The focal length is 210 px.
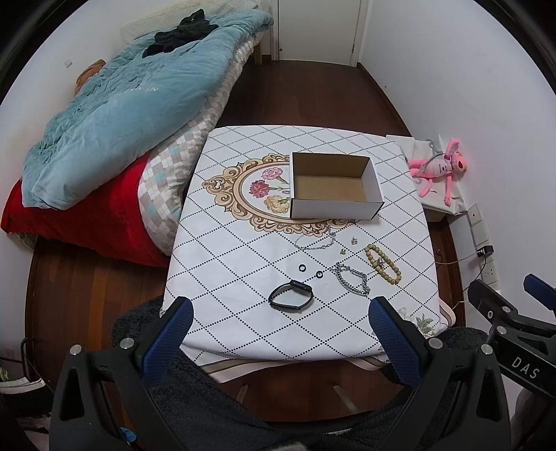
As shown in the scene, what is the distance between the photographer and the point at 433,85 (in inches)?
27.99

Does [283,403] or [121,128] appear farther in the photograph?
[283,403]

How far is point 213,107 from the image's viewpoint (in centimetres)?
61.3

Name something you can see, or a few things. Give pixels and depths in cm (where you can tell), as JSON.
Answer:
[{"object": "wooden bead bracelet", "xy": [384, 263]}, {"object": "blue quilt", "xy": [121, 104], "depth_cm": 35.7}, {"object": "patterned tablecloth", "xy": [222, 249], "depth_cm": 39.9}, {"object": "empty cardboard box", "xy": [333, 185], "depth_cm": 45.8}, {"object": "red blanket", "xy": [79, 214]}, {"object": "black watch band", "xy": [291, 295]}]

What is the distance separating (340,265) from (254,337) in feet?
0.663

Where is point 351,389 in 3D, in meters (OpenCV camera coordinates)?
(0.276, 0.585, 0.619)

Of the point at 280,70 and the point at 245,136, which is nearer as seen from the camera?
the point at 245,136

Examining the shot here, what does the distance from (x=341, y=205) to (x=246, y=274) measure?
0.214m

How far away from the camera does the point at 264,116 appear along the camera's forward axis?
121.9 centimetres

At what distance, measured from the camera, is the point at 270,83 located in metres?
1.425

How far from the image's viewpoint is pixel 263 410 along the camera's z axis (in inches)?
23.13

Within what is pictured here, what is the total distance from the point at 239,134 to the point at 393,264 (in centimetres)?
50.2

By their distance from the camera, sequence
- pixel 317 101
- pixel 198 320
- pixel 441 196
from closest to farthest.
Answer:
pixel 198 320 < pixel 441 196 < pixel 317 101

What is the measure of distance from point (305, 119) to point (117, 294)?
1439 mm

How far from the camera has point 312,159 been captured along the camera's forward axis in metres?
0.426

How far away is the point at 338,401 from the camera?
600mm

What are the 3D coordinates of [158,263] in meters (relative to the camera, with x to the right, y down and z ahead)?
(-0.381, 0.088, 0.592)

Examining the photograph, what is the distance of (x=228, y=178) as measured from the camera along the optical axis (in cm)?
47.0
